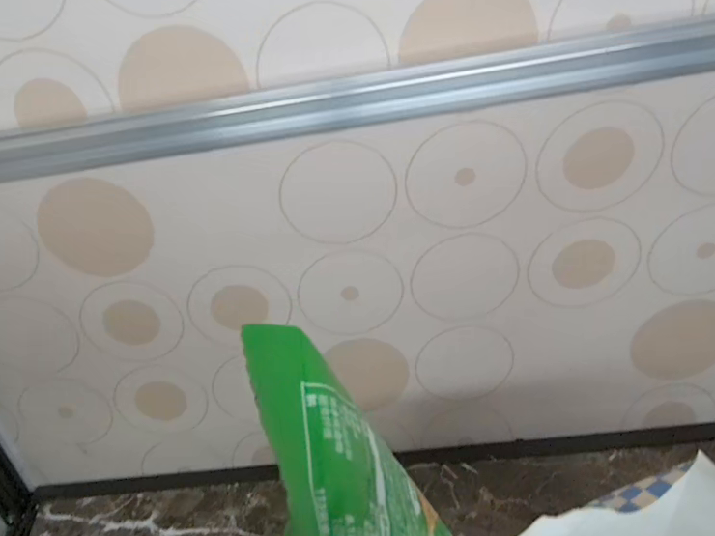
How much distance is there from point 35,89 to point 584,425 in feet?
2.17

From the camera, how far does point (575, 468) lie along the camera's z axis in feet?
2.38

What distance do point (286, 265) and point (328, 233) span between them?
52mm

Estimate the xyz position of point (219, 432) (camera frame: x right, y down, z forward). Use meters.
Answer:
(-0.163, 0.175, 0.746)

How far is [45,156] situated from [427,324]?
1.290 ft

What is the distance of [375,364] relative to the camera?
705 mm

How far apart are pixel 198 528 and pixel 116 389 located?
166 millimetres

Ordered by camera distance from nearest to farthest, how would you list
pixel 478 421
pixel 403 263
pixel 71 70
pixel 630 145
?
pixel 71 70 → pixel 630 145 → pixel 403 263 → pixel 478 421

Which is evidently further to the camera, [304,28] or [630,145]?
[630,145]

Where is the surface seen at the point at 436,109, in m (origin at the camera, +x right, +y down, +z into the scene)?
(0.056, -0.112, 0.489)

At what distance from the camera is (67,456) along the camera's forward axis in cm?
74.9

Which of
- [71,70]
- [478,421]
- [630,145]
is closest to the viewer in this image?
[71,70]

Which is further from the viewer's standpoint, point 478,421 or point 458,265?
point 478,421

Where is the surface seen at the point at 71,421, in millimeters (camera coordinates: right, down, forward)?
(-329, 163, 719)

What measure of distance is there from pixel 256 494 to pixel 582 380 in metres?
0.38

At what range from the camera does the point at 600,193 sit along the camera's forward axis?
0.59 m

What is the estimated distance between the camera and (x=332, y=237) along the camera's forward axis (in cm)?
60.0

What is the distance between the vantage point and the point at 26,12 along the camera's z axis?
1.457 ft

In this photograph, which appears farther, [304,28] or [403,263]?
[403,263]

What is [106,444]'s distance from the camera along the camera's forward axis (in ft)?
2.44

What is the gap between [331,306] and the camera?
25.70 inches

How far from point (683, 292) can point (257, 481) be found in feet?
1.59

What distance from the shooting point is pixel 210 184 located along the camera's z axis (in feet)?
1.81
